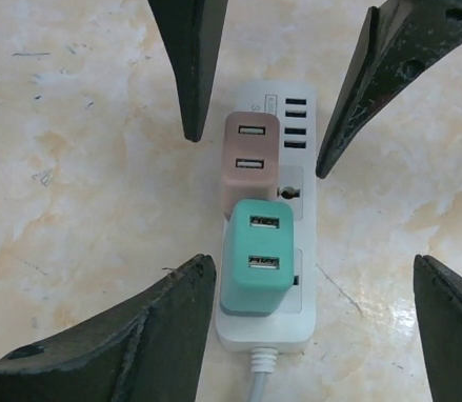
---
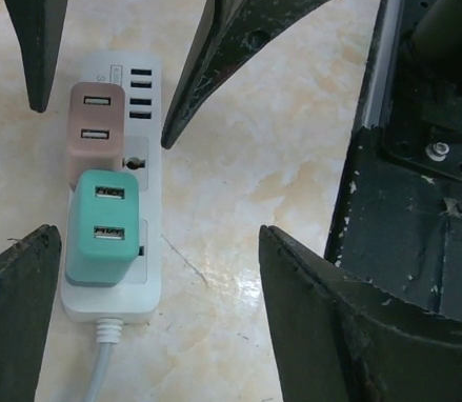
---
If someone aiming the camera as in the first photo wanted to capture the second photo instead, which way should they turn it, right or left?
right
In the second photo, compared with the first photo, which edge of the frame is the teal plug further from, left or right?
right
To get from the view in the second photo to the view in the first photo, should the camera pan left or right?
left
